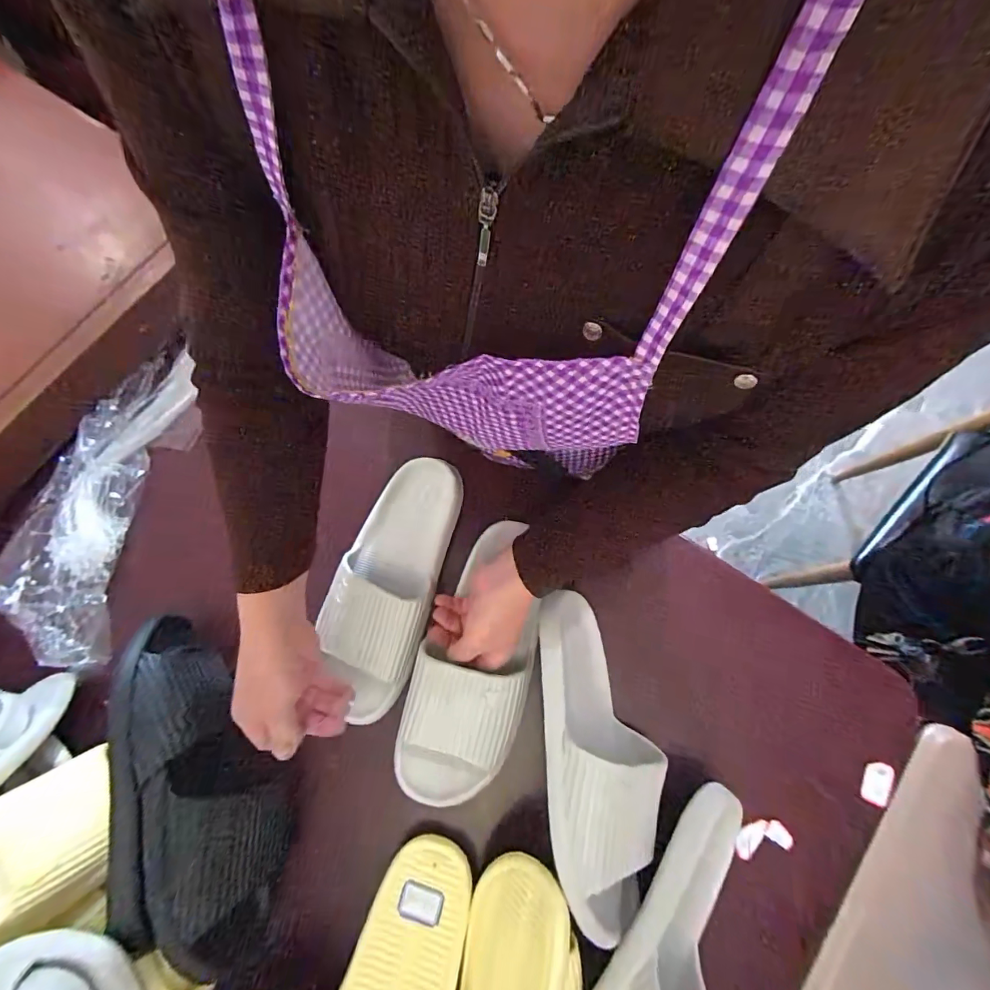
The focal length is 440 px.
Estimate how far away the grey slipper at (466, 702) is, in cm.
43.7
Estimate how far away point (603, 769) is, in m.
0.354
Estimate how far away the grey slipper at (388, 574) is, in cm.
46.9
